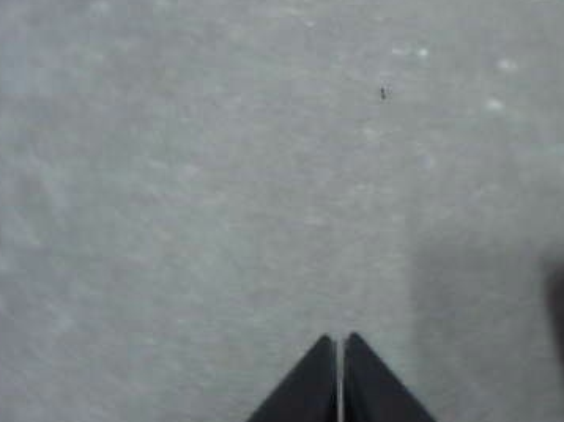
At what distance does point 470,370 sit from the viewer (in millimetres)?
286

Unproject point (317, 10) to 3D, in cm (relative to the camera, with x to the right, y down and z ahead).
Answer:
(2.9, -16.8, 59.2)

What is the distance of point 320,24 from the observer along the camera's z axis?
22.25 inches

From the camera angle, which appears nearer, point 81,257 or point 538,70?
point 81,257

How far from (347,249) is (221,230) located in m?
0.060

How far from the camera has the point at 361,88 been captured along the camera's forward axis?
0.481 meters

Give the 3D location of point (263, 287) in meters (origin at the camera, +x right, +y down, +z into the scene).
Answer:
(-0.008, 0.033, 0.314)

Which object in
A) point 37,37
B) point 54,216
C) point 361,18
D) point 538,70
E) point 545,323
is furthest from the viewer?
point 361,18

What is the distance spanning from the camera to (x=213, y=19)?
1.798 ft

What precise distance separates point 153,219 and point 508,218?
0.603 ft

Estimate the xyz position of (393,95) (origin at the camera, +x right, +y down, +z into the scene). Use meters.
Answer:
(0.075, -0.079, 0.478)

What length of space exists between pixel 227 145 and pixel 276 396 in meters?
0.306

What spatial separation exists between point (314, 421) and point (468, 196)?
0.311 meters

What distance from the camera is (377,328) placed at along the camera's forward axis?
0.301 metres

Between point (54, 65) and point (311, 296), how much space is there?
9.65 inches

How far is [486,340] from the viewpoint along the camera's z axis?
0.301 m

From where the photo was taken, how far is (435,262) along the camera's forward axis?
0.339 m

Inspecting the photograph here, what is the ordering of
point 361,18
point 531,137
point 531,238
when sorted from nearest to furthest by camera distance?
point 531,238, point 531,137, point 361,18

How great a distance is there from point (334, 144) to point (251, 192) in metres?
0.073

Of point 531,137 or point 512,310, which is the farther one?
point 531,137

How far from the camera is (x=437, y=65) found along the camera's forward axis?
527mm

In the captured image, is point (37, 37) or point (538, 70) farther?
point (538, 70)

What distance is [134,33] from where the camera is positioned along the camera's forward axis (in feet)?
1.667
